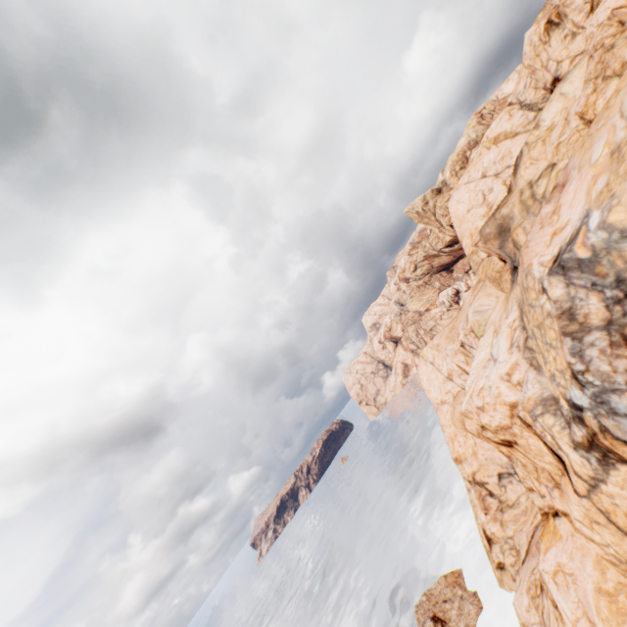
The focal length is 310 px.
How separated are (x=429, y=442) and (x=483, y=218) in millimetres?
61871

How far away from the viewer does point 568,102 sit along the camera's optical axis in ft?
57.8

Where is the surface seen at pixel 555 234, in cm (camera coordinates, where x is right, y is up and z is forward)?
(746, 243, 964)

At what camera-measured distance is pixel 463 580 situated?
37.4m

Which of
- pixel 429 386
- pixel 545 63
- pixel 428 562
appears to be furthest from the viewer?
pixel 428 562

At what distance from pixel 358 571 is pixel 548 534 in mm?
59007

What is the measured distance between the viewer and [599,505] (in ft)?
35.5

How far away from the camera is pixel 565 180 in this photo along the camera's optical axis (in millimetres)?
10062

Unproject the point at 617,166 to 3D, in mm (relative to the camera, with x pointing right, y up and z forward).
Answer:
(7410, 3592, 7637)

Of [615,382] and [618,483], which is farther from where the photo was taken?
[618,483]

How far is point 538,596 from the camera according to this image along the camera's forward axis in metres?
21.1

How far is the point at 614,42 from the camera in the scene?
15.0 meters

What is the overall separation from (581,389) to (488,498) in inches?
1399

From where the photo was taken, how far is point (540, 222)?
10.7 metres

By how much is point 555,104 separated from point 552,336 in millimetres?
16533

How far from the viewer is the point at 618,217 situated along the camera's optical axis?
24.0ft

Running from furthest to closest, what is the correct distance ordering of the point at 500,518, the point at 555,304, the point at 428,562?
the point at 428,562, the point at 500,518, the point at 555,304

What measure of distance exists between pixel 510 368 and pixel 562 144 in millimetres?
13529

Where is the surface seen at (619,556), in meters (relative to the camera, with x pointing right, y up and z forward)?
(11.18, -8.89, 11.45)

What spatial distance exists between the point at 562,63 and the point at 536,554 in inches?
1338

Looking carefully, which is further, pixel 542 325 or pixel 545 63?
pixel 545 63

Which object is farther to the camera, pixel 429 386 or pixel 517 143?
pixel 429 386

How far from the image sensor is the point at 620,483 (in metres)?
9.56
